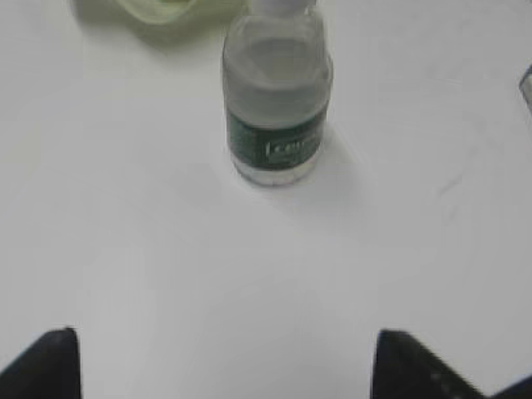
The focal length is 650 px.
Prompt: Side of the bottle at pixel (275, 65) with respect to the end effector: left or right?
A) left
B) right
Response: B)

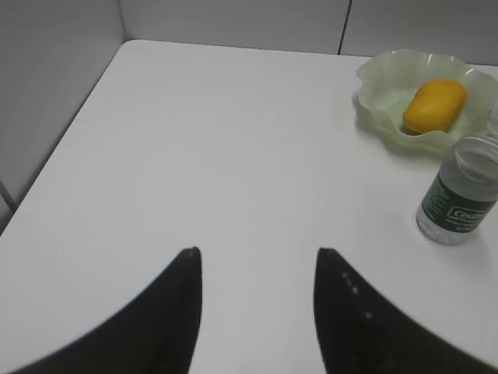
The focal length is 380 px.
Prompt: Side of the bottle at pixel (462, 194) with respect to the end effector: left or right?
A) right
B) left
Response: A)

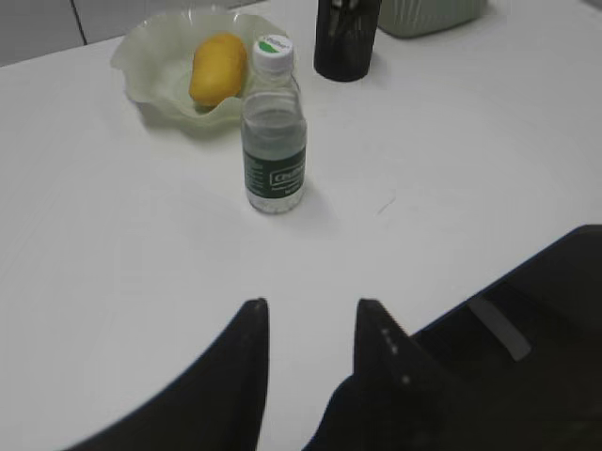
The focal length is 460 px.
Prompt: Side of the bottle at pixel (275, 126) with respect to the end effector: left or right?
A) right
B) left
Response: B)

